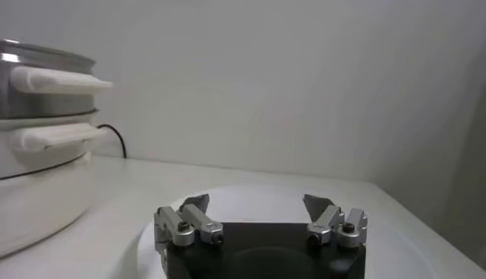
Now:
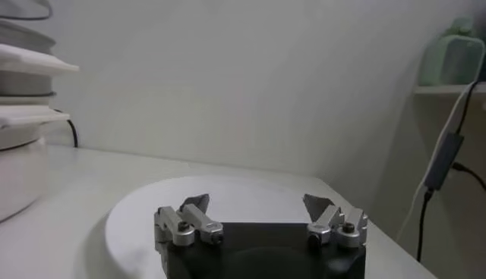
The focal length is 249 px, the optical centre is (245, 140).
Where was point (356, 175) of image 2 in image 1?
[420, 180]
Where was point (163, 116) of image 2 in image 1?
[203, 124]
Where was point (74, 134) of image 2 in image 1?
[122, 145]
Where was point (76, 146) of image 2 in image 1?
[125, 157]
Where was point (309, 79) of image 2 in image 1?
[356, 74]
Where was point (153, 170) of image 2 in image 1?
[194, 179]
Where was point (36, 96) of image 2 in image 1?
[76, 115]
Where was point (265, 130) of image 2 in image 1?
[309, 133]
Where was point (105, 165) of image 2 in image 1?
[150, 175]
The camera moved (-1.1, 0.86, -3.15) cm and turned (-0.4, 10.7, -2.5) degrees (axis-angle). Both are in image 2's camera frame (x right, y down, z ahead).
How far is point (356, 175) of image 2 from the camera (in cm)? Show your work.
Same point in image 1: (420, 180)
Lens distortion: small
Corrected for the turn = (420, 180) rotated by (0.4, -10.7, 2.5) degrees = (356, 180)
Shift in y = 180 - 175 = 5 px, too small to triangulate
Estimated depth ≈ 70.0 cm
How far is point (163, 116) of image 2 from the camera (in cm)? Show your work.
Same point in image 1: (203, 124)
Lens distortion: small
Corrected for the turn = (203, 124) rotated by (0.4, -10.7, 2.5) degrees = (154, 118)
Shift in x = 154 - 163 = -9 px, too small to triangulate
Estimated depth ≈ 61.4 cm
